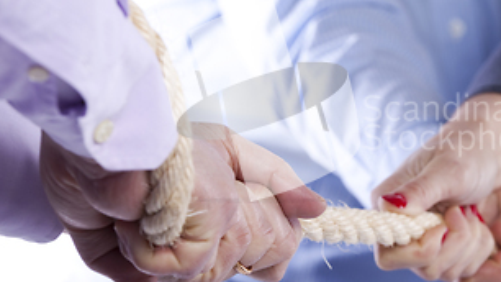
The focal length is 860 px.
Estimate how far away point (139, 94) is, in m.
0.434
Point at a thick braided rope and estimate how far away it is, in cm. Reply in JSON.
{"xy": [176, 164], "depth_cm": 45.4}
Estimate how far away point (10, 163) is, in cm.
56.6
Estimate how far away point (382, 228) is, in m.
0.622
